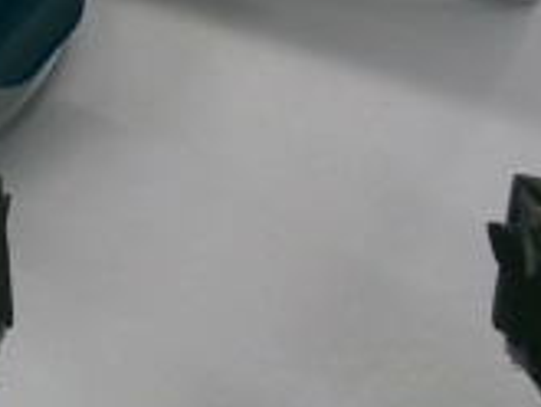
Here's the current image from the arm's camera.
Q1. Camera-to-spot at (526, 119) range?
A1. Close to 20.7 cm.

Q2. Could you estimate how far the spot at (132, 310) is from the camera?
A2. The spot at (132, 310) sits about 18.1 cm away.

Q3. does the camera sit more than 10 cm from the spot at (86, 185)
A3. yes

